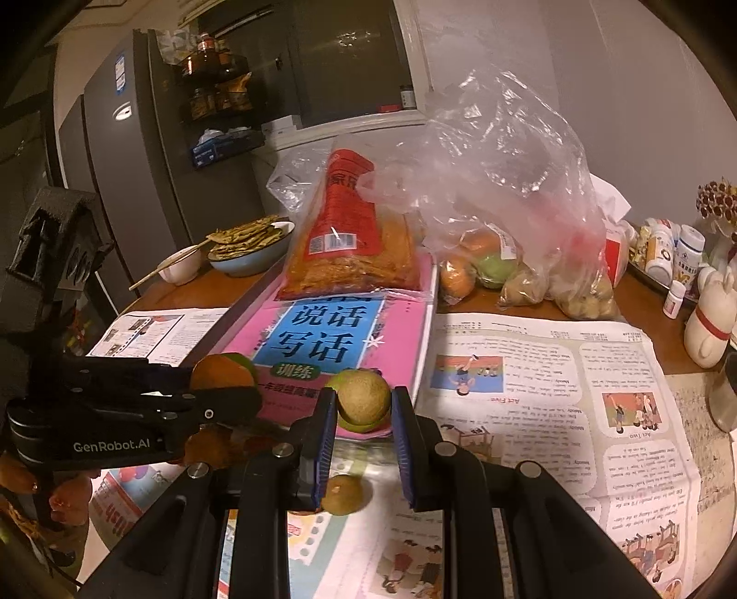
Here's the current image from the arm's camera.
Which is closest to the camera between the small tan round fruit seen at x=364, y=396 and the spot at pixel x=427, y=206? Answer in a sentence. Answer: Between the small tan round fruit seen at x=364, y=396 and the spot at pixel x=427, y=206, the one more in the foreground is the small tan round fruit seen at x=364, y=396.
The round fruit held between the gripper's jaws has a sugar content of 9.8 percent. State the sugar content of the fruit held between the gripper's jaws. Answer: 9.8 percent
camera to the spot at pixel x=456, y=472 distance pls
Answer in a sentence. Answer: Along the camera's viewing axis, the spot at pixel x=456, y=472 is 6.6 centimeters out.
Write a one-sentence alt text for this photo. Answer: A black gripper holds a small round fruit above a newspaper-covered table with a pink book, bagged food and fruit.
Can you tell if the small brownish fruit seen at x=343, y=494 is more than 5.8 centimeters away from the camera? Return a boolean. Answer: True
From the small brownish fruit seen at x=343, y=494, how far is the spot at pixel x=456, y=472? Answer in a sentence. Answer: A string stretched from the small brownish fruit seen at x=343, y=494 to the spot at pixel x=456, y=472 would measure 10.3 centimeters.
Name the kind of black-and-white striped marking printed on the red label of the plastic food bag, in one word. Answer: Barcode
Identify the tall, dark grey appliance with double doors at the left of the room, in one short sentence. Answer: It is a refrigerator.
